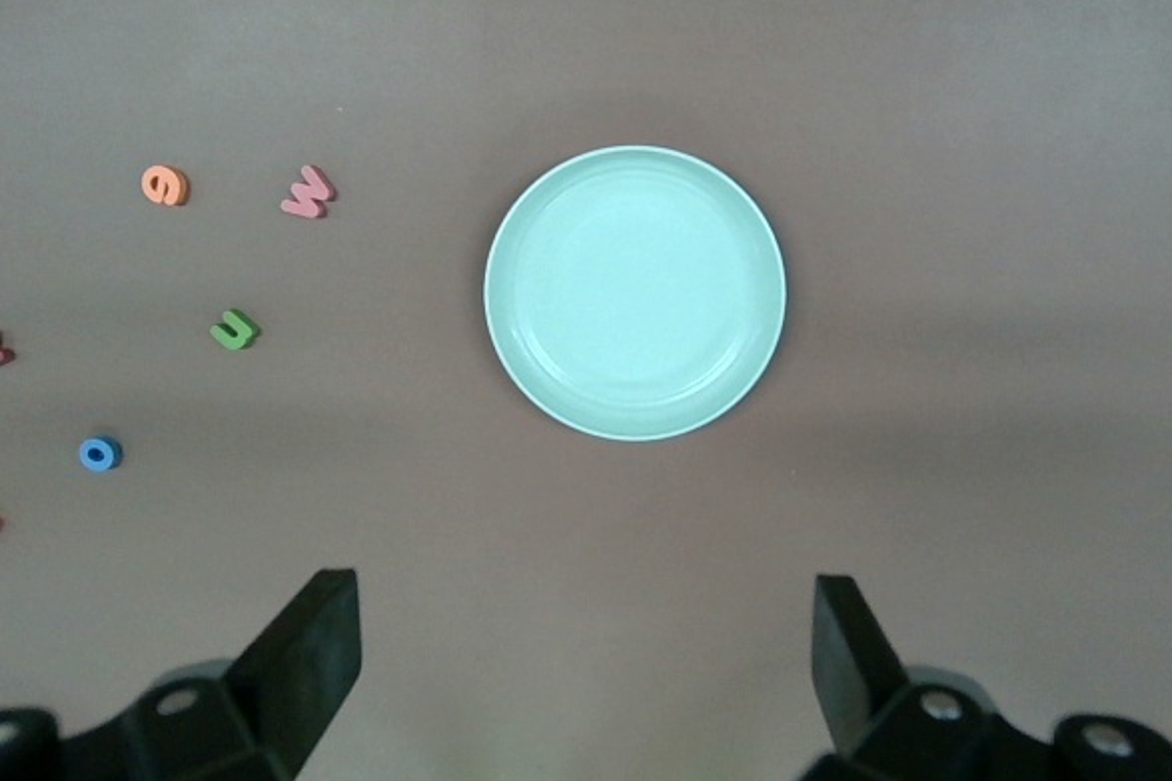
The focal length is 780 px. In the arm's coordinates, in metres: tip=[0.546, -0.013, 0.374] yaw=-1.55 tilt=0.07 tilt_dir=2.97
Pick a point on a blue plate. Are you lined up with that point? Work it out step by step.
Blue plate: at (635, 272)
Where the gripper would land: (629, 296)
Offset right in the picture ≈ 0.004 m
Offset up in the picture ≈ 0.016 m
Picture right, in the arm's axes = (cos(yaw), sin(yaw)) = (cos(-1.55), sin(-1.55)) = (0.021, -1.000)
Picture up, in the arm's axes = (-sin(yaw), cos(yaw)) = (1.000, 0.021)
Move = offset right × picture right + offset up × picture up = 0.004 × (0.021, -1.000) + 0.016 × (1.000, 0.021) = (0.016, -0.004) m
Target = tip + move = (0.546, -0.013) + (0.016, -0.004) = (0.562, -0.017) m
Length of the move = √(0.016² + (-0.004)²) = 0.016 m
Lined up (within 0.02 m)? 0.016 < 0.02, so yes
